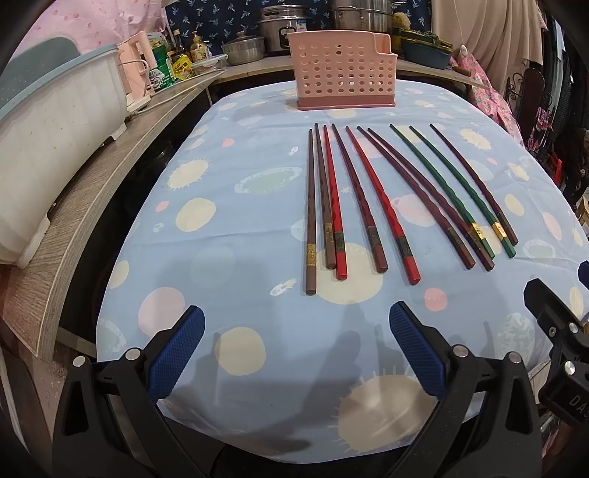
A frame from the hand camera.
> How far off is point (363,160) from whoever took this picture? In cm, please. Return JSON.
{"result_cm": 23.5}
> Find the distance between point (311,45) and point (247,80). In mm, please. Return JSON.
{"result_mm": 441}
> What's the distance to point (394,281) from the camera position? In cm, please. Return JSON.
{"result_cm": 15.0}
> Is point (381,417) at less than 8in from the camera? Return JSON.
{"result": true}
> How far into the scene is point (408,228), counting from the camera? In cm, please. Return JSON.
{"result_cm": 17.6}
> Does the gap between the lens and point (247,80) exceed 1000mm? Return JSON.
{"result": false}
